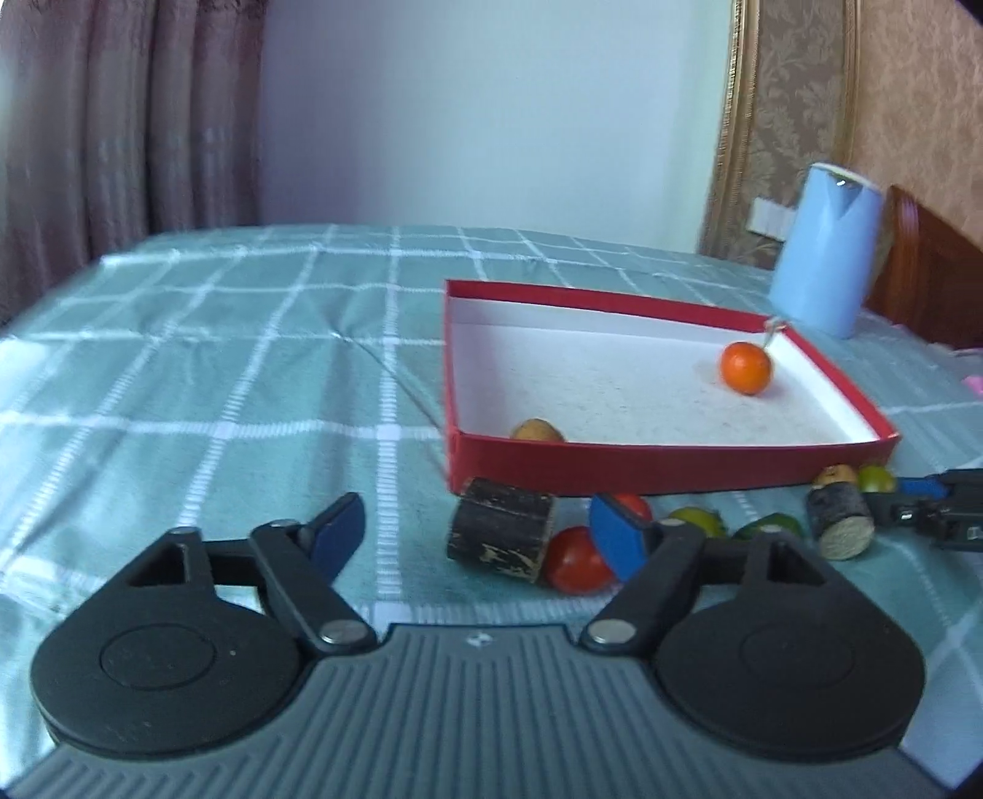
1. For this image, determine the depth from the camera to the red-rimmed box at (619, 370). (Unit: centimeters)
31.1 cm
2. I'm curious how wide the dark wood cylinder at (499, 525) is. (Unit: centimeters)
3.4 cm
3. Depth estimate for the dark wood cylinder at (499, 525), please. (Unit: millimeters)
151 mm
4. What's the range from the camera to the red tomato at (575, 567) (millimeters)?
151 mm
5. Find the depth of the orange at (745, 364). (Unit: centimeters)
29.6 cm
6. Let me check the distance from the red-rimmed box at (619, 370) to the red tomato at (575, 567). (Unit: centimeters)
18.8 cm
